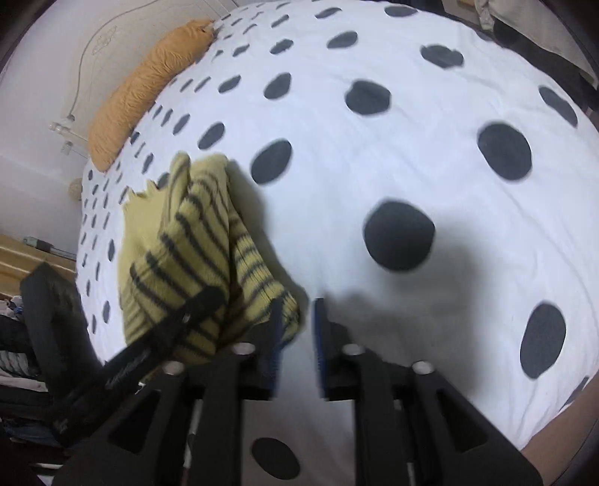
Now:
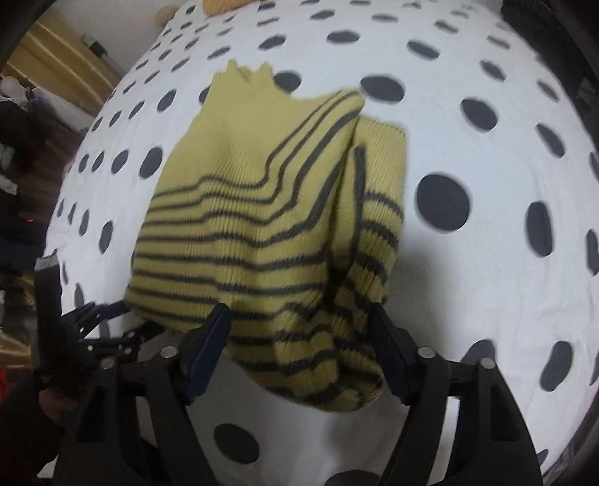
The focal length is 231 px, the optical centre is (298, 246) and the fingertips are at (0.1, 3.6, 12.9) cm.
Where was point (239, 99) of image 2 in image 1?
[141, 212]
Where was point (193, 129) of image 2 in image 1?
[124, 249]
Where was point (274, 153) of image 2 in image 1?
[159, 228]
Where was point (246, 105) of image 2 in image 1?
[144, 213]
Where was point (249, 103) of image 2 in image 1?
[145, 211]
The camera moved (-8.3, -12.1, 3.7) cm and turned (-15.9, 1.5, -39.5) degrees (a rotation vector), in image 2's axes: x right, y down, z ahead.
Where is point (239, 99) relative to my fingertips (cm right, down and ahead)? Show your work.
Same point in image 1: (141, 212)
Lens distortion: too large to triangulate
Depth by eye ≈ 24.1 cm
Right of the camera ≈ -7.5 cm
Down from the camera ≈ -18.6 cm
From the fingertips = (right, down, depth) − fingertips = (-7.5, -18.6, 24.1) − (0.1, 3.6, 12.9) = (-7.6, -22.2, 11.2) cm
Between the fingers? no
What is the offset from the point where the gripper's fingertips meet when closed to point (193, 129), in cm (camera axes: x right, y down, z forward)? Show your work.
Same point in image 1: (124, 249)
Lens distortion: too large to triangulate
Depth by eye ≈ 23.2 cm
Right of the camera ≈ -12.8 cm
Down from the camera ≈ -14.2 cm
From the fingertips = (right, down, depth) − fingertips = (-12.8, -14.2, 23.2) − (0.1, 3.6, 12.9) = (-12.9, -17.8, 10.3) cm
Between the fingers? no
